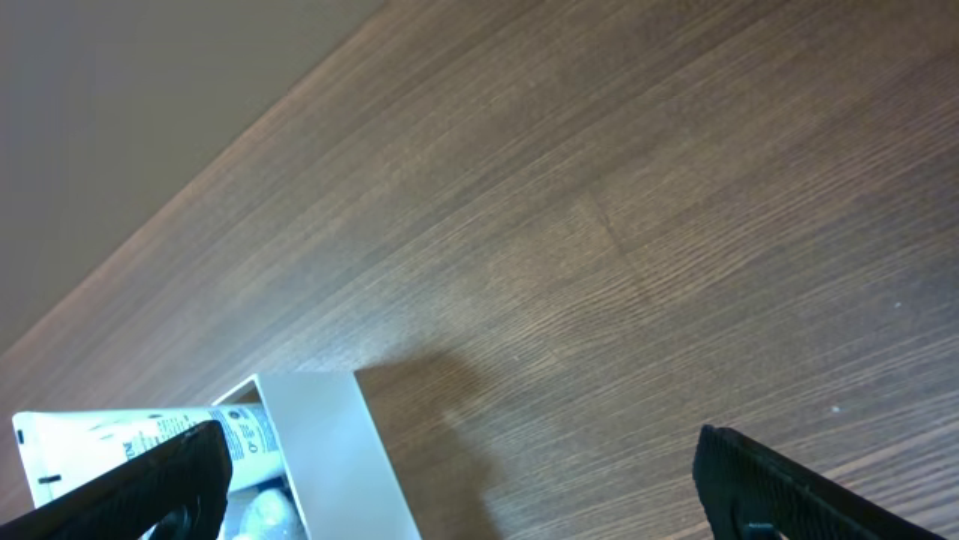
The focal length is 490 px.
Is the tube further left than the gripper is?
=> Yes.
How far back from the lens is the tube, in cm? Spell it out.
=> Twenty-four centimetres.
